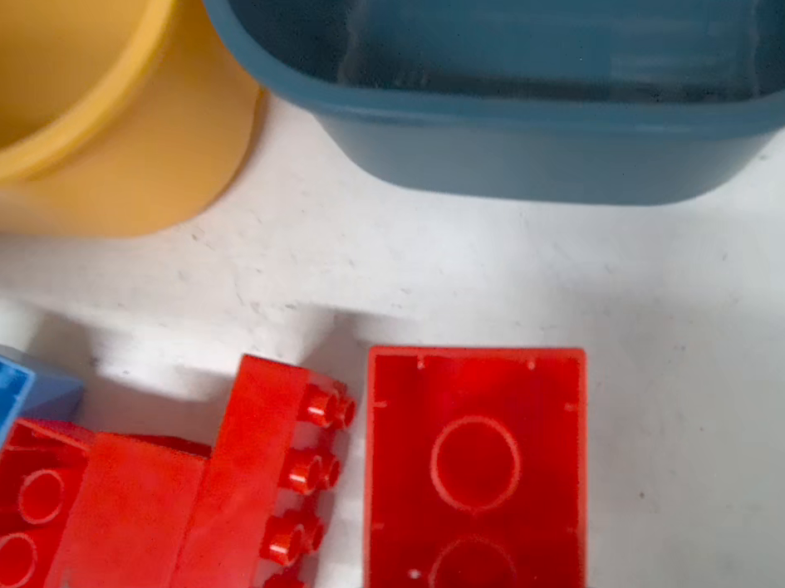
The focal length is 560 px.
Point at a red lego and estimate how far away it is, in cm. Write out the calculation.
Location: (479, 416)
Opposite edges: (365, 576), (584, 576)
Apparent size = 584 - 365 = 219 px
True size ≈ 3.0 cm
Depth = focal length · true size / apparent size = 560 · 3.0 / 219 = 7.7 cm
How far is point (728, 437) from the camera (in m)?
0.156
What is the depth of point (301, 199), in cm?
18.8
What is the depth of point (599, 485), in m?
0.157
